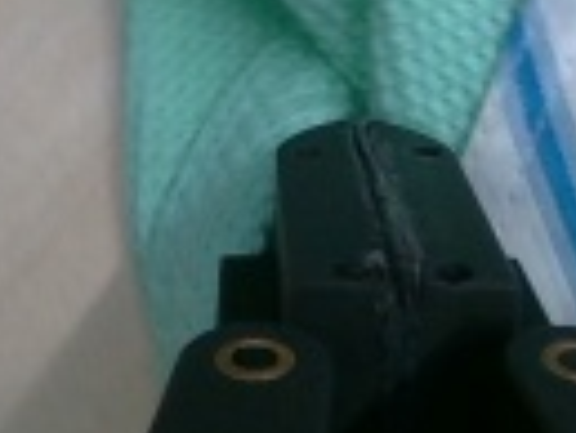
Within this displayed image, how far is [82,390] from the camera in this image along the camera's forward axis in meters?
0.108

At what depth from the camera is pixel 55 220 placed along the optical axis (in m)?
0.113

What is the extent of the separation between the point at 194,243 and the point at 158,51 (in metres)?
0.022

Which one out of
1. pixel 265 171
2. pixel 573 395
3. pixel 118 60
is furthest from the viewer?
pixel 118 60

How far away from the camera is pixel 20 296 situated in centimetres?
11.0

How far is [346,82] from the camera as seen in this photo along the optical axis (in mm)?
97

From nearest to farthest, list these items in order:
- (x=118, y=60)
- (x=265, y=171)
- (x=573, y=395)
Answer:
(x=573, y=395) → (x=265, y=171) → (x=118, y=60)

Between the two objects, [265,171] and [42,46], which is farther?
[42,46]

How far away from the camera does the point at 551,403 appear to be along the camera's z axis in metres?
0.067

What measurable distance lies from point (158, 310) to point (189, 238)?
0.040ft

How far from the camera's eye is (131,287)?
0.109 meters

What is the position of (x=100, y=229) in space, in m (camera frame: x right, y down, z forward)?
(-0.022, 0.001, 0.112)

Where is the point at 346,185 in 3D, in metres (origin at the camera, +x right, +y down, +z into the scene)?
(0.005, -0.003, 0.087)

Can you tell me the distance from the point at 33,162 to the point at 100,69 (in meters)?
0.014

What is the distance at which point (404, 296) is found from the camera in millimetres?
76

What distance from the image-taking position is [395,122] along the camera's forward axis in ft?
0.311

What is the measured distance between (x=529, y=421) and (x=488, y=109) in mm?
37

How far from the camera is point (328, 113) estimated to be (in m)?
0.096

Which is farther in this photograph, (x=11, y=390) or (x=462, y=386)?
(x=11, y=390)

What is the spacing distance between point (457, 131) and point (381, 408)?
30mm

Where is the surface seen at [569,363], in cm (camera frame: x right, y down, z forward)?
(2.1, 1.1, 7.3)
